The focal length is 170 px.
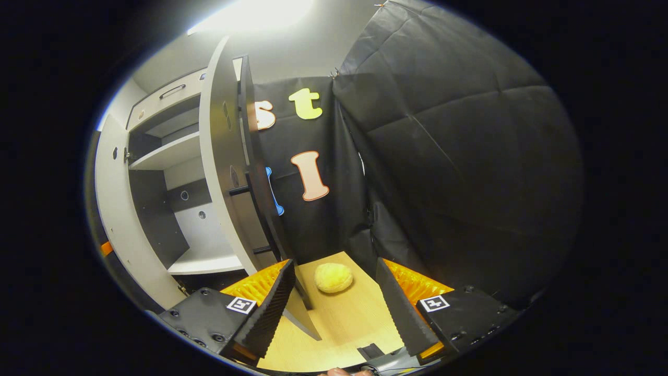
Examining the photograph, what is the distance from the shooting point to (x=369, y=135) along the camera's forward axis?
2.330 feet

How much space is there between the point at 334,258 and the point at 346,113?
0.99m

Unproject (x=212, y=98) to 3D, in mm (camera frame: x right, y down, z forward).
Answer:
(-155, -134, 136)

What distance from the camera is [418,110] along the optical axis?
40.1 centimetres

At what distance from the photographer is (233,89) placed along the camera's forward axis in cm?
26.8

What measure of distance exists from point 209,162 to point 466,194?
1.724 ft

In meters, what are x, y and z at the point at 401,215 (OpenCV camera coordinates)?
(0.323, 0.129, 0.771)

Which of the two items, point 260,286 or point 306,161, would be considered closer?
point 260,286

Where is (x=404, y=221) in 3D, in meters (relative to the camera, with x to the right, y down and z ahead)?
(0.337, 0.165, 0.766)

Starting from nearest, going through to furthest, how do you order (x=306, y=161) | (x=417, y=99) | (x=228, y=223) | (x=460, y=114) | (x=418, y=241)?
(x=228, y=223) → (x=460, y=114) → (x=417, y=99) → (x=418, y=241) → (x=306, y=161)

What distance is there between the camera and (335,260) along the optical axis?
0.88 meters

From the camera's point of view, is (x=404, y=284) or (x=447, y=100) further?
(x=447, y=100)

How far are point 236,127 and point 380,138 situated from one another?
0.55 m

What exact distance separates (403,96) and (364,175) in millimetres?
626

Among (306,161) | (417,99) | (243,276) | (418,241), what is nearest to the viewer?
(417,99)

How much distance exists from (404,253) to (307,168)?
2.545 feet

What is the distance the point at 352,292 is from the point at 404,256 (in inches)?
15.50

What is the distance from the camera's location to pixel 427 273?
62.7 centimetres

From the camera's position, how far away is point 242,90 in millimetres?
320

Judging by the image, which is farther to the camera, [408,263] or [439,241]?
[408,263]

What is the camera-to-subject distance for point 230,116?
0.803 feet

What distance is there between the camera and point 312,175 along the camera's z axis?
0.94 metres

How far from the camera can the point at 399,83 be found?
41.7 centimetres
